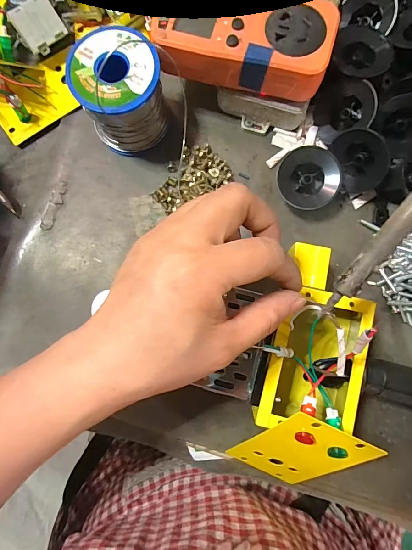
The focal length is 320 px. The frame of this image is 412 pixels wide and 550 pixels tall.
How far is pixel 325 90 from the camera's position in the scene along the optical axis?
26.8 cm

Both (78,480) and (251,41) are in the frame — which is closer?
(251,41)

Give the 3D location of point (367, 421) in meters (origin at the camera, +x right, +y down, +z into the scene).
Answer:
(0.124, 0.113, 0.249)

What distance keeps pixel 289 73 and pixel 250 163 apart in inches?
2.88

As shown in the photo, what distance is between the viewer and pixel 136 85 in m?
0.225

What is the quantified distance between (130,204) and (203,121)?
9.8 cm

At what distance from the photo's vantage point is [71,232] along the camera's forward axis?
27.3cm

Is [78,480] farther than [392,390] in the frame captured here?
Yes

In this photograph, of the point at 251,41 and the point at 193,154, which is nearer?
the point at 251,41

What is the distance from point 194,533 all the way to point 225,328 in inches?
4.95

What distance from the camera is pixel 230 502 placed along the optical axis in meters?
0.219

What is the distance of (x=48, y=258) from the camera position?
0.874 ft

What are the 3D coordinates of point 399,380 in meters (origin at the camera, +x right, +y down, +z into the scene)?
(0.132, 0.072, 0.222)

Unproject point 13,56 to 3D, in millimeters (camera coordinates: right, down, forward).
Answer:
(-166, -187, 279)

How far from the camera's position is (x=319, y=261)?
230 millimetres

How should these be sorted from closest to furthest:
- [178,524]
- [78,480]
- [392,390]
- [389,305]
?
[178,524] → [392,390] → [389,305] → [78,480]

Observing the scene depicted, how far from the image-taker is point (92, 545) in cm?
17.8

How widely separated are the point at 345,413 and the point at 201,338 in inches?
5.09

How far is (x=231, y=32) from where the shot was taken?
0.741 feet

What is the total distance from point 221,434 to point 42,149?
28.5cm

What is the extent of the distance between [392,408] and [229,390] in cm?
13.2

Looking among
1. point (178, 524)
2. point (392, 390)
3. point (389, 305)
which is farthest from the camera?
point (389, 305)

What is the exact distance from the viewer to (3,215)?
27.0cm
